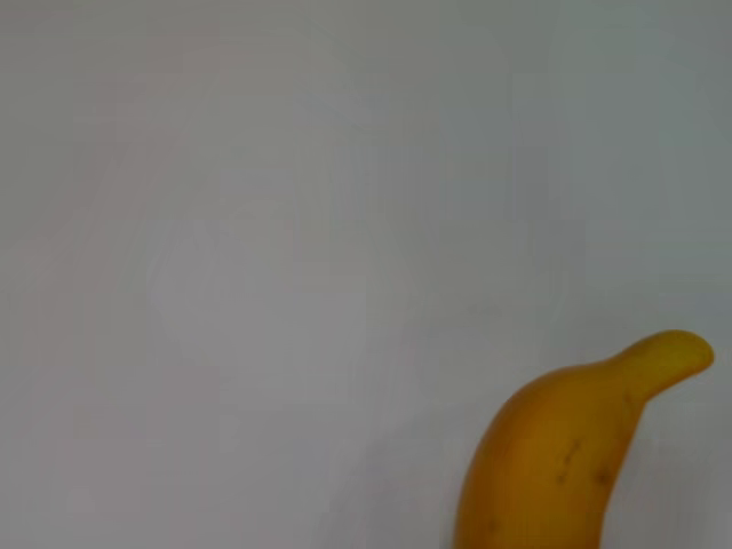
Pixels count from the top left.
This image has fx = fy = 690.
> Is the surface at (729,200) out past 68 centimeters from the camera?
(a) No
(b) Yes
(a)
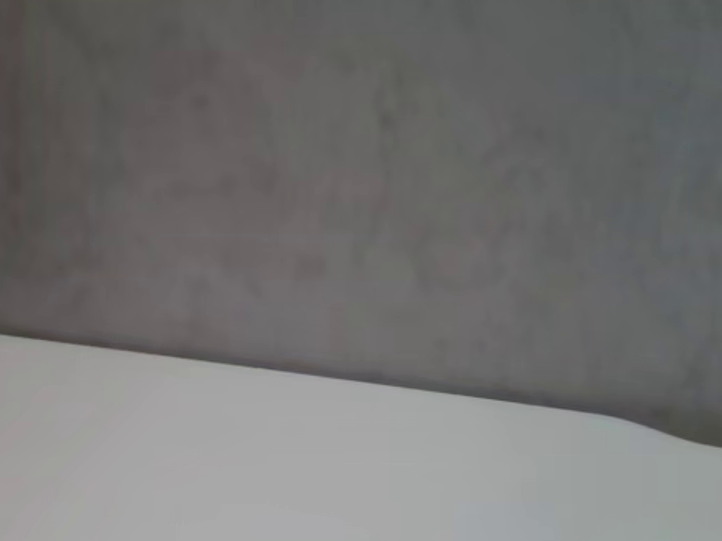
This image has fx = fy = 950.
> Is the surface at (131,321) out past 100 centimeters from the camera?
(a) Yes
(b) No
(b)
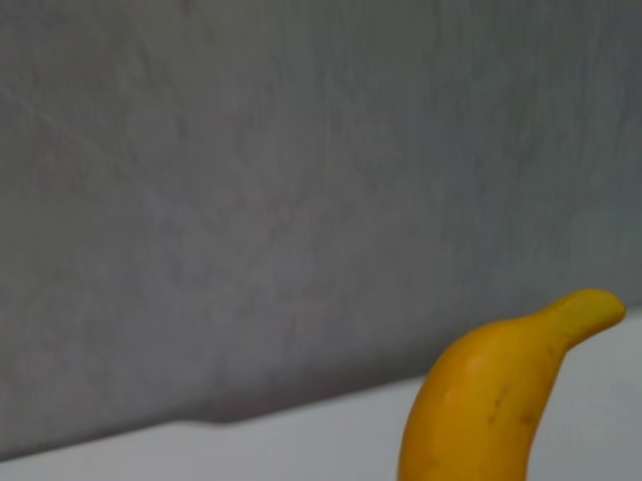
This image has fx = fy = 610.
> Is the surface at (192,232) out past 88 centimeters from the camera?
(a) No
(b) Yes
(a)
